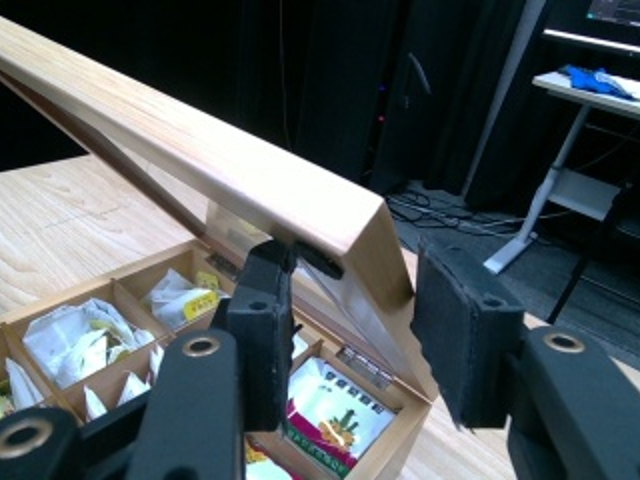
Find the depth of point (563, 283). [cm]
184.0
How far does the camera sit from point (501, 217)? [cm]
219.9
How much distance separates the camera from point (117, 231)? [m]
0.484
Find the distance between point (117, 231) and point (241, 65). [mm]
1076
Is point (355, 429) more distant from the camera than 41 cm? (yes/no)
No
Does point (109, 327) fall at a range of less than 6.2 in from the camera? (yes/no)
No
